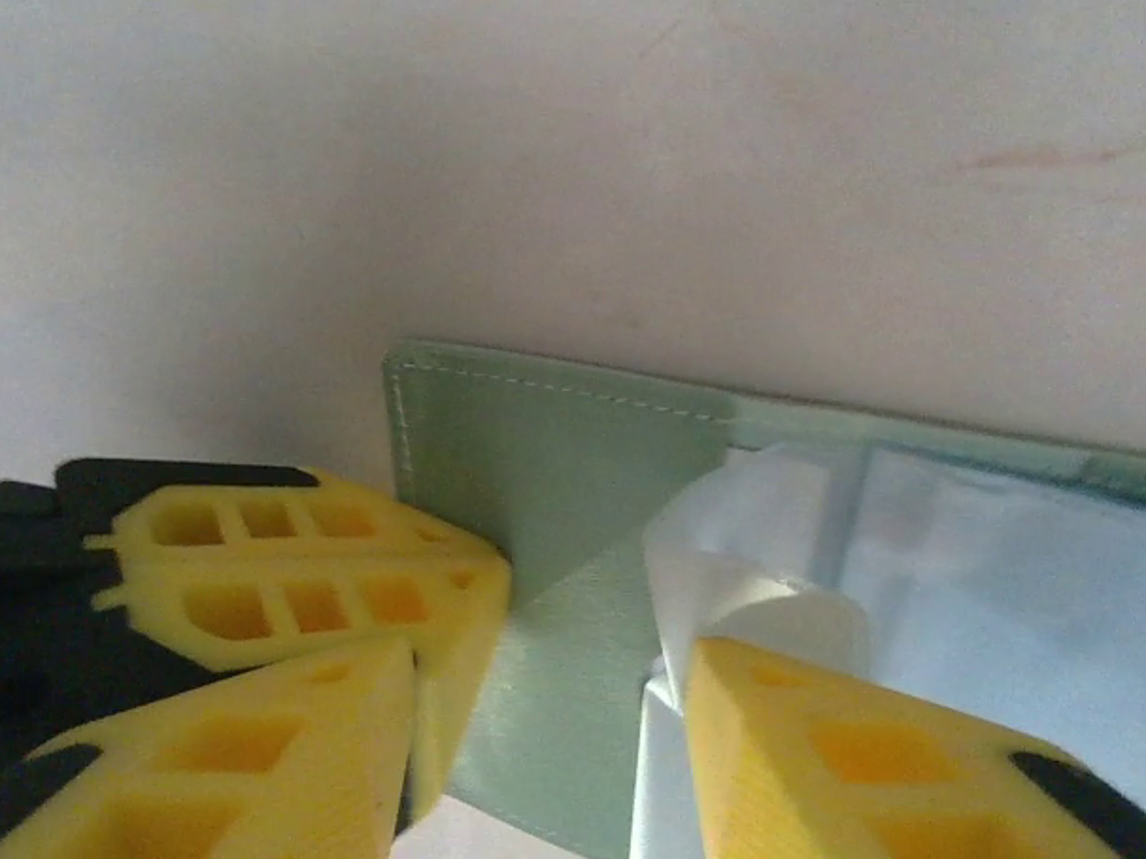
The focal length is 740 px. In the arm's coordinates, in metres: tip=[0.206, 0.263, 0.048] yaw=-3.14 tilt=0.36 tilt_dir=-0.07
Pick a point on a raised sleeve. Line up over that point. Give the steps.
Raised sleeve: pixel (769, 522)
Spot straight below the gripper: (621, 524)
Offset right in the picture ~ 0.023 m
Offset up in the picture ~ 0.008 m
Picture right, in the arm's axes = (cos(yaw), sin(yaw)) = (cos(-3.14), sin(-3.14)) = (-1.000, -0.002)
Picture up, in the arm's axes = (-sin(yaw), cos(yaw)) = (0.002, -1.000)
Move = offset right * picture right + offset up * picture up = 0.023 * (-1.000, -0.002) + 0.008 * (0.002, -1.000) = (-0.023, -0.008) m
Target = tip + move = (0.206, 0.263) + (-0.023, -0.008) = (0.183, 0.255) m
Distance to move = sqrt((-0.023)**2 + (-0.008)**2) = 0.024 m
Lined up before moving (within 0.02 m)? 0.024 >= 0.02, so no
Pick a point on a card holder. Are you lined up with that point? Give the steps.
Card holder: pixel (578, 503)
Spot straight below the gripper: (621, 524)
Offset right in the picture ~ -0.008 m
Offset up in the picture ~ 0.003 m
Picture right, in the arm's axes = (cos(yaw), sin(yaw)) = (cos(-3.14), sin(-3.14)) = (-1.000, -0.002)
Picture up, in the arm's axes = (-sin(yaw), cos(yaw)) = (0.002, -1.000)
Move = offset right * picture right + offset up * picture up = -0.008 * (-1.000, -0.002) + 0.003 * (0.002, -1.000) = (0.008, -0.003) m
Target = tip + move = (0.206, 0.263) + (0.008, -0.003) = (0.214, 0.260) m
Distance to move = sqrt(0.008**2 + (-0.003)**2) = 0.009 m
Lined up (within 0.02 m)? 0.009 < 0.02, so yes
